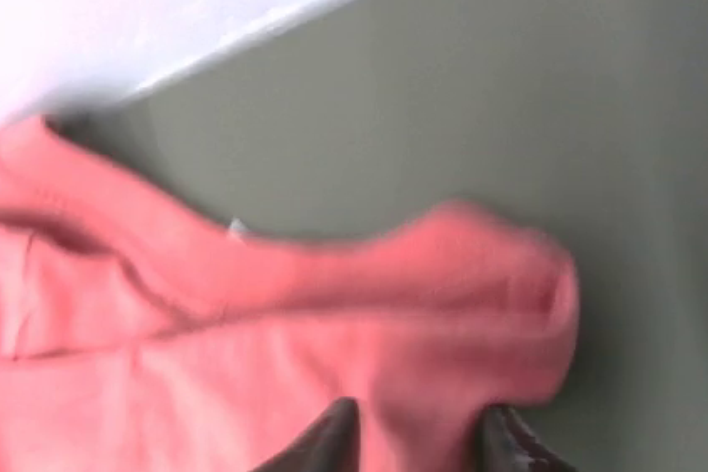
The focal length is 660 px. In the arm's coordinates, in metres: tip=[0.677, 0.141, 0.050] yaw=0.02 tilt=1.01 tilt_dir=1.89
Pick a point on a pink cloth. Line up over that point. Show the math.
Pink cloth: pixel (108, 356)
Spot straight below the gripper: (418, 410)
Offset right in the picture ≈ -0.102 m
Offset up in the picture ≈ 0.013 m
Picture right, in the arm's axes = (cos(yaw), sin(yaw)) = (cos(0.02), sin(0.02)) = (1.000, 0.020)
Picture up, in the arm's axes = (-sin(yaw), cos(yaw)) = (-0.020, 1.000)
Move = offset right × picture right + offset up × picture up = -0.102 × (1.000, 0.020) + 0.013 × (-0.020, 1.000) = (-0.102, 0.011) m
Goal = tip + move = (0.677, 0.141) + (-0.102, 0.011) = (0.575, 0.152) m
Distance to move = √((-0.102)² + 0.011²) = 0.103 m
Already lined up (within 0.02 m)? 0.103 ≥ 0.02, so no
